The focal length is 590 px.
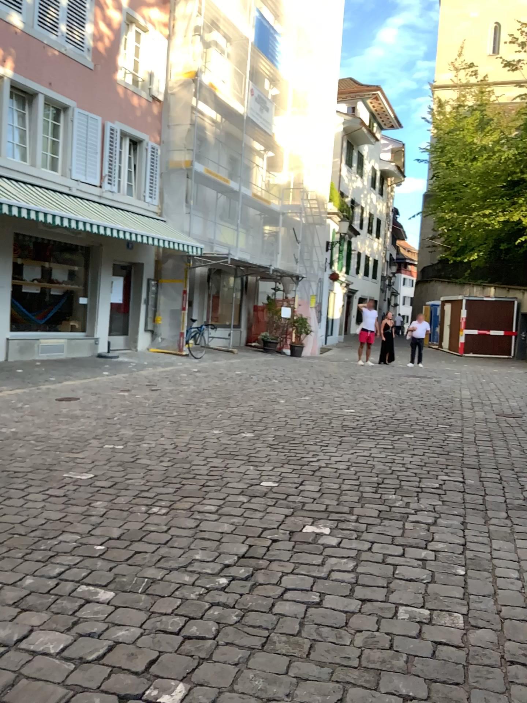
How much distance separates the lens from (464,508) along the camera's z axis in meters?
3.59

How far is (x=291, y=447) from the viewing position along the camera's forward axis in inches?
197

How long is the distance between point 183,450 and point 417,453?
1.92m

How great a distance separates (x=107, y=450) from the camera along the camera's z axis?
488cm

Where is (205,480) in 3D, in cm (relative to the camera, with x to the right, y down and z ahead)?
(-39, 95, 408)

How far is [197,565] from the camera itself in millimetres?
2770

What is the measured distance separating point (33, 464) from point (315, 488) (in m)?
2.17

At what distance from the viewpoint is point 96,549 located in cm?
295

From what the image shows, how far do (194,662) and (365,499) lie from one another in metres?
1.89

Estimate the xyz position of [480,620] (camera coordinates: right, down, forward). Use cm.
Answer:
(86, 109, 231)

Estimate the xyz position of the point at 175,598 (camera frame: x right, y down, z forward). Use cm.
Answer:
(-36, 107, 246)

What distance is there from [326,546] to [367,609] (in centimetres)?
63

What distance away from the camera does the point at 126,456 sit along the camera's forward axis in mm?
4711

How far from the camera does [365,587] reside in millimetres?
2570

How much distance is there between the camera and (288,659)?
2066mm

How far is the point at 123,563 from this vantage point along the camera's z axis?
2795 mm

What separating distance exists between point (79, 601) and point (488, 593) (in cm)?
174
